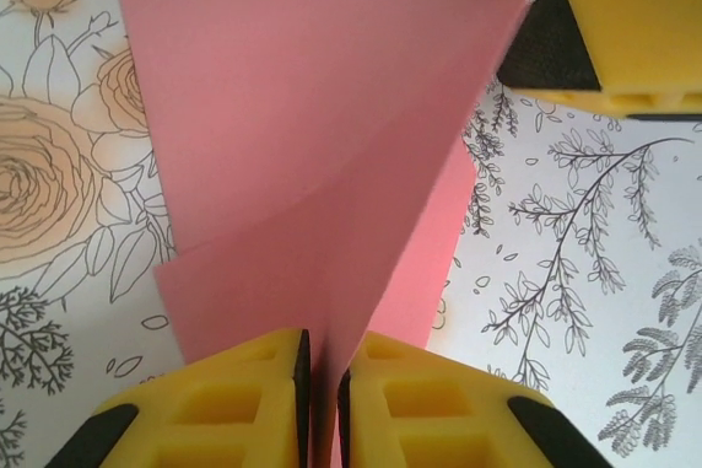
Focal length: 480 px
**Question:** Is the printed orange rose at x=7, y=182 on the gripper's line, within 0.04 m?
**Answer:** No

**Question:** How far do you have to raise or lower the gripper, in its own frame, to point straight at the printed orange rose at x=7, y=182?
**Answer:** 0.023 m up

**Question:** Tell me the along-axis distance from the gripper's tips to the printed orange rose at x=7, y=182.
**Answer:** ~0.026 m

